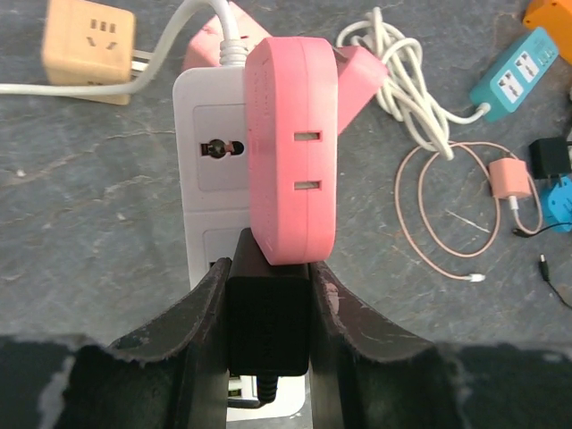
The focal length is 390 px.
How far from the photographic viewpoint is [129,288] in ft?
0.99

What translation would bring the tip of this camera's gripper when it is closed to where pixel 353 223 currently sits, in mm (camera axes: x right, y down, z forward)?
(74, -9, 245)

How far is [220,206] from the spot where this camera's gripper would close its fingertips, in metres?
0.03

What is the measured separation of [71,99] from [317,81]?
289mm

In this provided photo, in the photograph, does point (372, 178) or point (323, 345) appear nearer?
point (323, 345)

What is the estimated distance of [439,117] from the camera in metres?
0.42

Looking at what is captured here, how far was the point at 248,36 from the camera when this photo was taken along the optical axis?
31.4 centimetres

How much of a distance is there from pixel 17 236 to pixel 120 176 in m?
0.09

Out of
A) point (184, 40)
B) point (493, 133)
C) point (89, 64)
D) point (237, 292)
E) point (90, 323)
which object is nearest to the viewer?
point (237, 292)

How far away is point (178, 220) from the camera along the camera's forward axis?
1.072 feet

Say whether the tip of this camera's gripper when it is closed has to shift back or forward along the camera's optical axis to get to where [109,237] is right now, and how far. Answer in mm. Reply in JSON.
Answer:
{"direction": "forward", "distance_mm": 155}

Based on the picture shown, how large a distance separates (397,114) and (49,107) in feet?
1.08

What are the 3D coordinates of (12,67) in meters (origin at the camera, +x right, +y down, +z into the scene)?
(-0.216, -0.116, 0.297)

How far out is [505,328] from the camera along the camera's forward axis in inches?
17.73

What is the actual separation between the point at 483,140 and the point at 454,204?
0.336 feet

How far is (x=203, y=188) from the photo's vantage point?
14.5cm

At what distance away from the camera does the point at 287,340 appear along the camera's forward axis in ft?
0.38

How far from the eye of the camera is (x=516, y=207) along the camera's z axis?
463 mm

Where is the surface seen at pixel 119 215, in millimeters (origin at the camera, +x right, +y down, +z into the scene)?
(-135, 1, 309)

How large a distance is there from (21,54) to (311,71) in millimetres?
314

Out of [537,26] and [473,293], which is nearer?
[473,293]

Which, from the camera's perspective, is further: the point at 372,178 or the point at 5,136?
the point at 372,178

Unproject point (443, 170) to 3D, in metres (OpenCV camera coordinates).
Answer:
(0.183, -0.051, 0.455)

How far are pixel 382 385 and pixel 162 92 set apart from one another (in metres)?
0.34

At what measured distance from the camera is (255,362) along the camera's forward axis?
4.59 inches

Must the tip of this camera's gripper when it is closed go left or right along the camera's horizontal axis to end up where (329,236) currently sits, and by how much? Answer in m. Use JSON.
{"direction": "right", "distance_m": 0.019}

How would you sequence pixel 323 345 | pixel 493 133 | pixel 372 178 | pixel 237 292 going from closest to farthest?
pixel 323 345 → pixel 237 292 → pixel 372 178 → pixel 493 133
